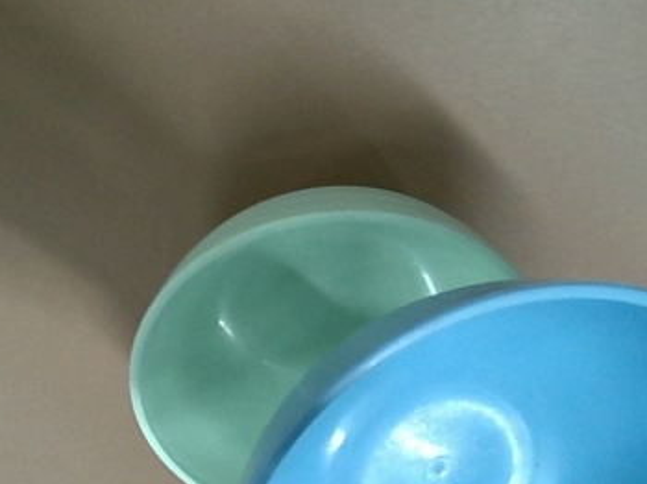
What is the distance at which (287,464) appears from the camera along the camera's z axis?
172mm

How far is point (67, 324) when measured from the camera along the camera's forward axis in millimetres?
273

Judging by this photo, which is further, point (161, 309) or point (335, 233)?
point (335, 233)

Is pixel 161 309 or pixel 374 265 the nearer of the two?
pixel 161 309

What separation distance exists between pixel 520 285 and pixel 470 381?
0.062 m

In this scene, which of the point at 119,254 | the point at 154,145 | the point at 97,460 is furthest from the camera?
the point at 97,460

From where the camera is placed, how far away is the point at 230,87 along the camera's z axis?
23.0 centimetres

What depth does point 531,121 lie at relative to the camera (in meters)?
0.242

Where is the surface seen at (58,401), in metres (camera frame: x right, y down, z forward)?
(-0.113, 0.068, 0.292)

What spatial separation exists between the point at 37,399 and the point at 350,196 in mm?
174

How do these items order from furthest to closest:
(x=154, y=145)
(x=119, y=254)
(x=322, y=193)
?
(x=119, y=254) > (x=154, y=145) > (x=322, y=193)

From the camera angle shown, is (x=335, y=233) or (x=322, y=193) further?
(x=335, y=233)

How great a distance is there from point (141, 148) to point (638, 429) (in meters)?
0.170

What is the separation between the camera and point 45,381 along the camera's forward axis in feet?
0.941

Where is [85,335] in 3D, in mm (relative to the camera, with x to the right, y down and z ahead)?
(-94, 37, 276)

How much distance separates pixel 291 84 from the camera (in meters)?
0.231

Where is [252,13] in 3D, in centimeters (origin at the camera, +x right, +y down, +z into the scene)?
(-2.2, -6.7, 22.0)

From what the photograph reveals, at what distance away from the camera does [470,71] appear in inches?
9.16

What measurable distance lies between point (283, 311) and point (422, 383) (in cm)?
8.3

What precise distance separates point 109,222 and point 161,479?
13.4cm

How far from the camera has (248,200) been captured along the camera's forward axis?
0.250 m

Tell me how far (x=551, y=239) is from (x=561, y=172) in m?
0.026

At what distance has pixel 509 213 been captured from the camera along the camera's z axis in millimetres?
259
